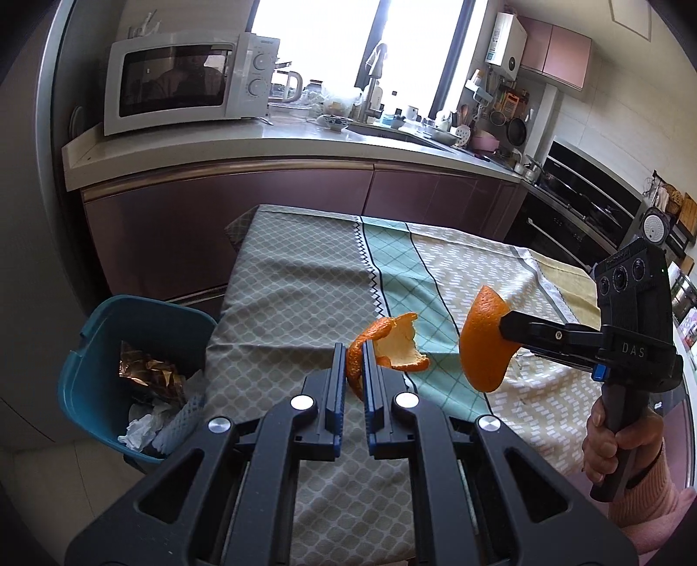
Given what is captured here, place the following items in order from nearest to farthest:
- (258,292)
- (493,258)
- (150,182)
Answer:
(258,292), (150,182), (493,258)

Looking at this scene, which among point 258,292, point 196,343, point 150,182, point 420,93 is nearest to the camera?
point 258,292

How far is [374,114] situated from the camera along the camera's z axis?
3.678 ft

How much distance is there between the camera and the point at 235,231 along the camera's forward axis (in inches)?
16.24

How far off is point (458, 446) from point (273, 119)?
2.732 feet

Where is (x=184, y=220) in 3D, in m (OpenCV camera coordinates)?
(-0.344, -0.126, 0.467)

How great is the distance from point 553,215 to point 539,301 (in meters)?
1.487

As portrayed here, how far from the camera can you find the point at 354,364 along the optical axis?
0.115 meters

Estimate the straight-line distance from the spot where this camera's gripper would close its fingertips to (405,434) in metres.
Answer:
0.065

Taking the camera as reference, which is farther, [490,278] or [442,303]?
[490,278]

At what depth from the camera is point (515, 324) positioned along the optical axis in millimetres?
146

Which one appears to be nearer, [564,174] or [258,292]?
[258,292]

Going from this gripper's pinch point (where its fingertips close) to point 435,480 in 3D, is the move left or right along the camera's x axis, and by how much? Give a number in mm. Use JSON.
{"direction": "right", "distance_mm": 20}

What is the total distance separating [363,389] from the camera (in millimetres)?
91

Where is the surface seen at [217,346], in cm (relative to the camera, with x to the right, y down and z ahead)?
(-11.4, 5.6, 20.5)

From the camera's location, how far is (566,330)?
12.6 centimetres

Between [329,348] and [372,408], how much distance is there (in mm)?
151

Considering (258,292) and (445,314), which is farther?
(445,314)

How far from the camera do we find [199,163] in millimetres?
419

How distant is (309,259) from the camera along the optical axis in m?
0.326

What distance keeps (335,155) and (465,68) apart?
1.608 meters

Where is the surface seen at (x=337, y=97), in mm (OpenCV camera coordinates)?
(-58, -789, 956)

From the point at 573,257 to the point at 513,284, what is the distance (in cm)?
151.7

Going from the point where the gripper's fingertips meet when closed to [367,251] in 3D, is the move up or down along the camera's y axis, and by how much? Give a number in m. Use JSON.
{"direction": "up", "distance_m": 0.076}

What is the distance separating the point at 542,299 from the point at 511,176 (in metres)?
1.332

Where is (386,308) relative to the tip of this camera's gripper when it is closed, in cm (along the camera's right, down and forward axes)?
(3.9, -0.5, 16.7)

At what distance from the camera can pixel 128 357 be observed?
10.22 inches
